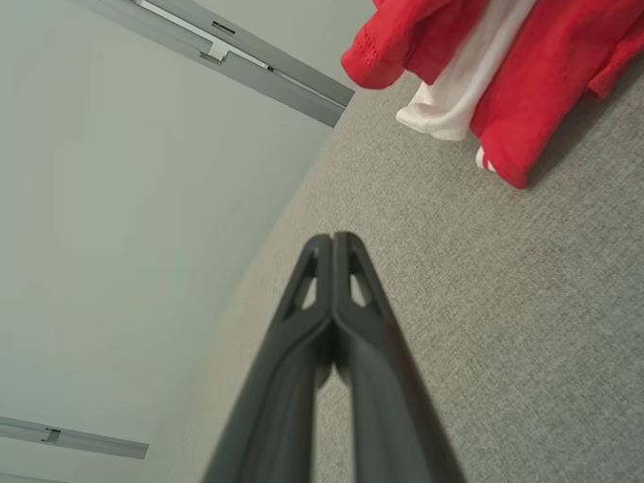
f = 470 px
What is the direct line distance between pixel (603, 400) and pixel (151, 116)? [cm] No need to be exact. 59 cm
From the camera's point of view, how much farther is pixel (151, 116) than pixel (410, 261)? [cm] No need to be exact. 35 cm
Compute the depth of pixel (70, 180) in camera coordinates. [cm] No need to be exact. 63 cm
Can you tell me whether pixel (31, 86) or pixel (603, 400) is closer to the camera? Pixel (603, 400)
